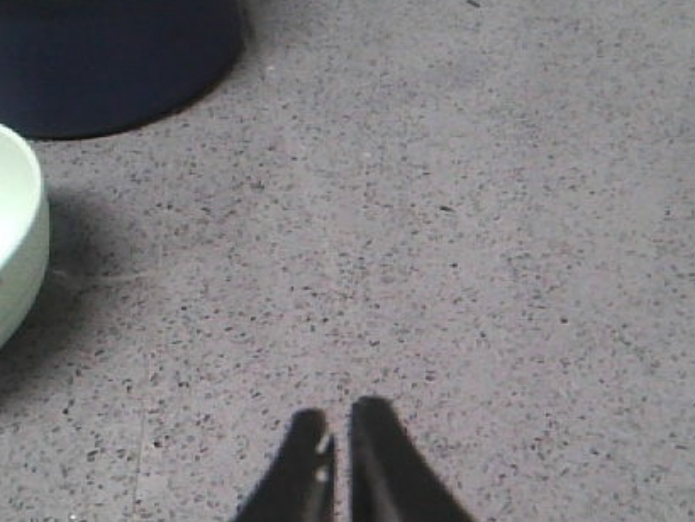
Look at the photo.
**How far would I have to move to get from point [483, 475] to point [182, 182] in a straight line? Use mm.**
196

**how about point [672, 82], is it farther than 300 mm from the camera
(Y/N)**
Y.

**Farther one, point [2, 97] or point [680, 516]?**
point [2, 97]

**What's the depth to point [483, 475]? Use mm.**
269

**How far apart, point to point, are point [672, 82] and point [7, 19]? Use mm.**
310

**How far from the camera would you say point [7, 19] is? Use mm.**
361

